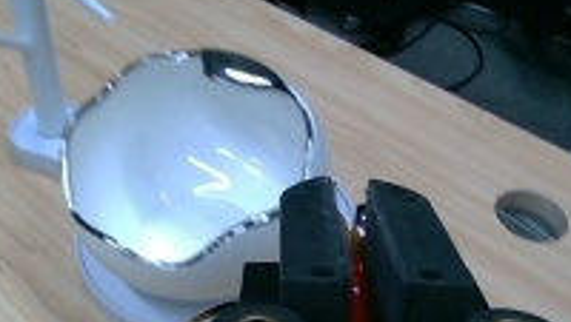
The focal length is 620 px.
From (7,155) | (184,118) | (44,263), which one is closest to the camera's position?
(184,118)

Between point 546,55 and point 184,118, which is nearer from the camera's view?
point 184,118

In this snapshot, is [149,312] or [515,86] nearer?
[149,312]

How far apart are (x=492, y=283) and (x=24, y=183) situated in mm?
304

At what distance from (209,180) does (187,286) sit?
0.052 m

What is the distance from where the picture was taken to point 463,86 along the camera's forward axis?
1.684 metres

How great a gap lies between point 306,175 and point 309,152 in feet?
0.049

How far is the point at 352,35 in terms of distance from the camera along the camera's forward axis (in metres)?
1.788

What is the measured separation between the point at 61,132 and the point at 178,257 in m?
0.185

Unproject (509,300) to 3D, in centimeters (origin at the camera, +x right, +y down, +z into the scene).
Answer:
(13.3, 8.3, 35.9)

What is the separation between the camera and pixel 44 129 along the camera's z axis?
0.419 metres

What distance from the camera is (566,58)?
1.830 metres

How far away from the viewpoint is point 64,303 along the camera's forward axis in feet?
1.112

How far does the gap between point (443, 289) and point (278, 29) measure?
1.707 ft

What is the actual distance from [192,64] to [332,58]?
0.773 feet

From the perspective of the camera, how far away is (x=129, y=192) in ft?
0.993

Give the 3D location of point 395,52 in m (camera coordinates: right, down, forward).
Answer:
(0.311, -0.304, 1.780)

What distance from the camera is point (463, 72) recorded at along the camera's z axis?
1732 millimetres

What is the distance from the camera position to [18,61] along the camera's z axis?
0.511 m

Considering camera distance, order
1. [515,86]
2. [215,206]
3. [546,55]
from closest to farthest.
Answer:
[215,206] < [515,86] < [546,55]

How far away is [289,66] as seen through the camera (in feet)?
1.746

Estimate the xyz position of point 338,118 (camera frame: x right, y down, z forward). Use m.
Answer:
(0.041, -0.032, 0.483)

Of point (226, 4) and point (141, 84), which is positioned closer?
point (141, 84)
